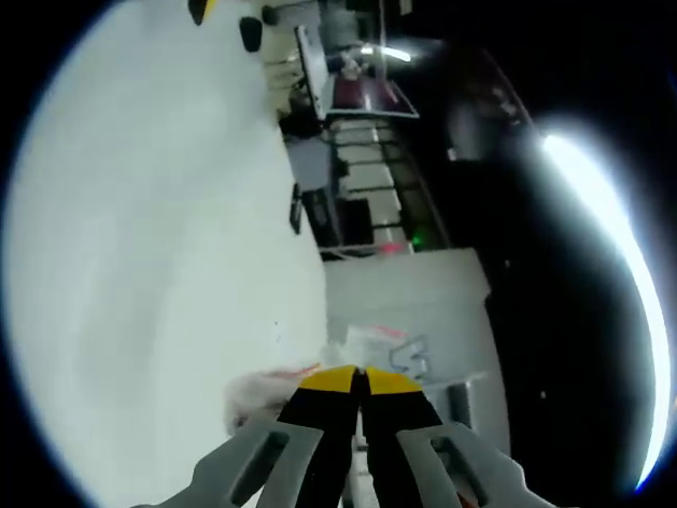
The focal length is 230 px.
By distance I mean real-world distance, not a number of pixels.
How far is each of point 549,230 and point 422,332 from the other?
6.284ft

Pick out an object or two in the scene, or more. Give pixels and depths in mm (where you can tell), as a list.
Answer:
- table (157, 264): 169 mm
- bag (259, 391)

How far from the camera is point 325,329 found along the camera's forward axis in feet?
3.290

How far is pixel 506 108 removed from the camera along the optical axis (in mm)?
448

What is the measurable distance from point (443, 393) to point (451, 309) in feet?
3.535

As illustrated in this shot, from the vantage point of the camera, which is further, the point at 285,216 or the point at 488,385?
the point at 488,385

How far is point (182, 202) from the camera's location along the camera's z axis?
8.36 inches

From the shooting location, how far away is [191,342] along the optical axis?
0.198 meters

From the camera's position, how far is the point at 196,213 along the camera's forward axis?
239 millimetres

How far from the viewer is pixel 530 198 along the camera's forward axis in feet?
6.108

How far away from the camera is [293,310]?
0.583 m

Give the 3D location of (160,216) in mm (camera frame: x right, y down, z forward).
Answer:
(-180, -39, 177)

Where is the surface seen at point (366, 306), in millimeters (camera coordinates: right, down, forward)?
(342, 643, 2748)

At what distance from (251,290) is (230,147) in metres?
0.245

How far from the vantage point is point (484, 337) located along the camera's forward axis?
234.6cm

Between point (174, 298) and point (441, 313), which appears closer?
point (174, 298)

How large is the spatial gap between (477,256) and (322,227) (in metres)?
2.233

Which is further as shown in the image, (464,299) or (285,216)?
(464,299)
